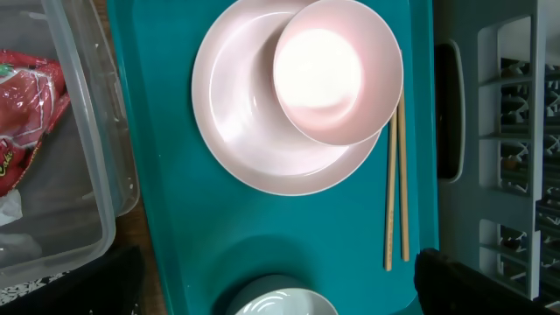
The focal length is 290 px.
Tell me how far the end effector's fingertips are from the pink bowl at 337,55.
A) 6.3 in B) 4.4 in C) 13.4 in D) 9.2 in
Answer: D)
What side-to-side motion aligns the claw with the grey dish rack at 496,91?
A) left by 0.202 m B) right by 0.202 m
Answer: B)
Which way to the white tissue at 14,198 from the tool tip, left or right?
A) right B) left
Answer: B)
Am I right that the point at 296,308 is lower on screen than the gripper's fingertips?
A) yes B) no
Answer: A)
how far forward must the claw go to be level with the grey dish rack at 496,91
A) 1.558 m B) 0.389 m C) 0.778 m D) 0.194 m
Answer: D)
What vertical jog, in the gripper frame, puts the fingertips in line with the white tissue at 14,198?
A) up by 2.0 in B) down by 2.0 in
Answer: B)
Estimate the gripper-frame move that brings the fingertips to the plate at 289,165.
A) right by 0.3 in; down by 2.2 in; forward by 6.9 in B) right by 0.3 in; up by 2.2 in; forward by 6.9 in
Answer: A)
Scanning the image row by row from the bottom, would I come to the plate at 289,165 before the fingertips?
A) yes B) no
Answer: B)
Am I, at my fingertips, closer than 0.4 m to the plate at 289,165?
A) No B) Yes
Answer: B)
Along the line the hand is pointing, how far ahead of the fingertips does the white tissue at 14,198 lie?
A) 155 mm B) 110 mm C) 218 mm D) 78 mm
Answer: B)
